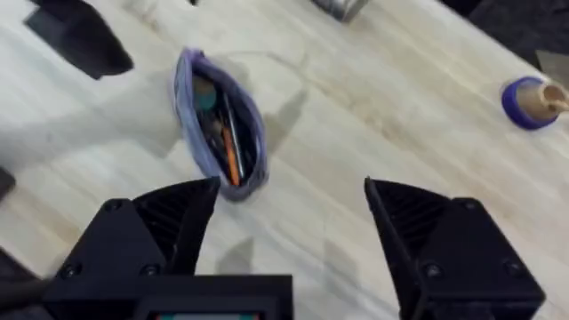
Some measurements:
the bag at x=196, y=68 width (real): 10.0 centimeters.
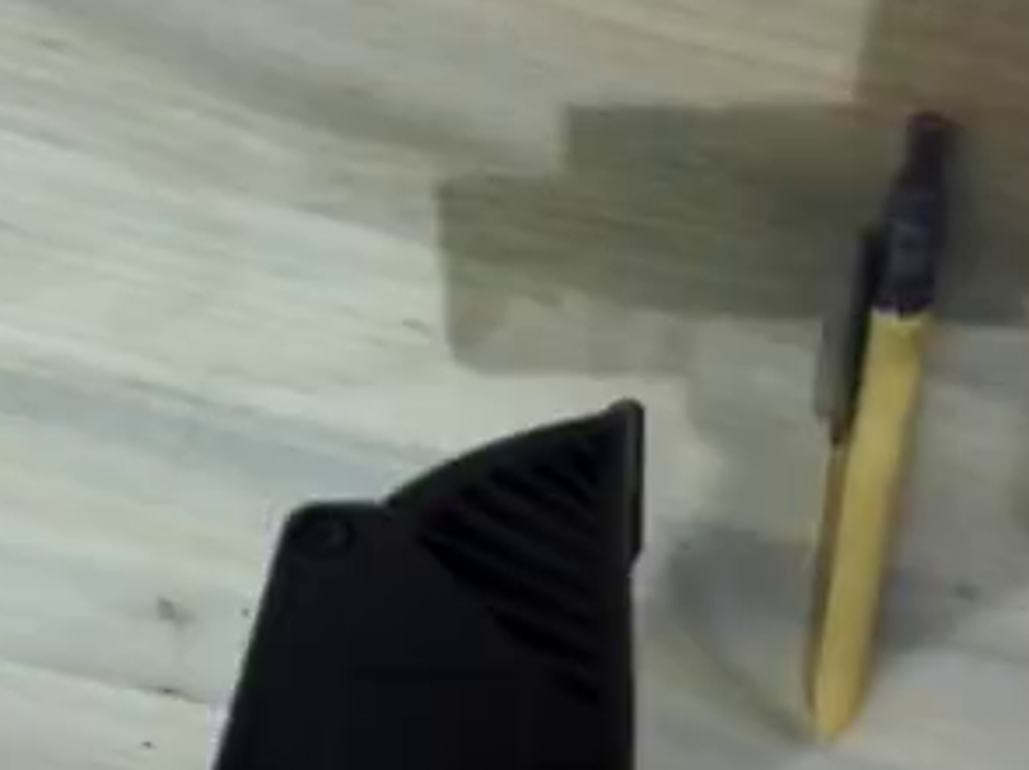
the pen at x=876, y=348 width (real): 1.6 centimeters.
